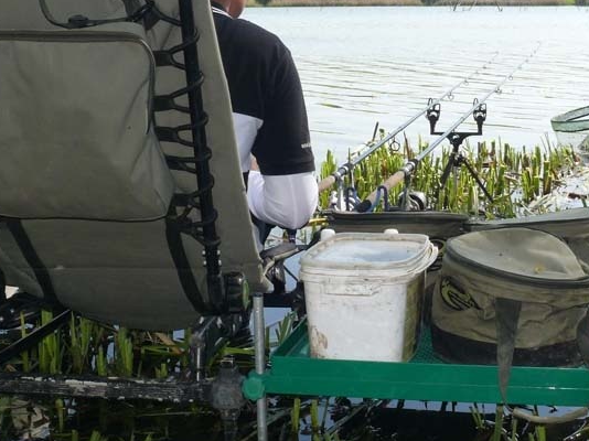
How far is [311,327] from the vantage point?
10.5 feet

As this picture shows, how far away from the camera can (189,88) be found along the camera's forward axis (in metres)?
2.89

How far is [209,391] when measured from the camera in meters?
3.22

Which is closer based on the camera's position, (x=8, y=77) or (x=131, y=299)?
(x=8, y=77)

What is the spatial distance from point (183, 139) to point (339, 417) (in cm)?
154

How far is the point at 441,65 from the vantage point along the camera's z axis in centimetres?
2634

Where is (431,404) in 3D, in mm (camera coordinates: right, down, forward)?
(582, 775, 4147)

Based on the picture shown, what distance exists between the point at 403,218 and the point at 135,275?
1042 mm

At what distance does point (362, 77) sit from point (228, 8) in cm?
1948

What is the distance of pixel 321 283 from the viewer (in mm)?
3081

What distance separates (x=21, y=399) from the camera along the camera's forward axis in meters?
4.22

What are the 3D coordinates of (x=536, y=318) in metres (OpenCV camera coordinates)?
(0.76, 0.31, 3.04)

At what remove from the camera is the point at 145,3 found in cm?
286

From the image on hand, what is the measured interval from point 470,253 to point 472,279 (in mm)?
120

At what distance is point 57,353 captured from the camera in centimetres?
438

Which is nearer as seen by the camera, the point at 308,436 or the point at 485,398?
the point at 485,398

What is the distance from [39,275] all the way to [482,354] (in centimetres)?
158

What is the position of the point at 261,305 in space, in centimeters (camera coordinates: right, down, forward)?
(-10, 28, 319)

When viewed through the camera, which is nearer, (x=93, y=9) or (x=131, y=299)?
(x=93, y=9)

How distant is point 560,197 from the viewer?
862 centimetres

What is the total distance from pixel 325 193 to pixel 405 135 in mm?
4745
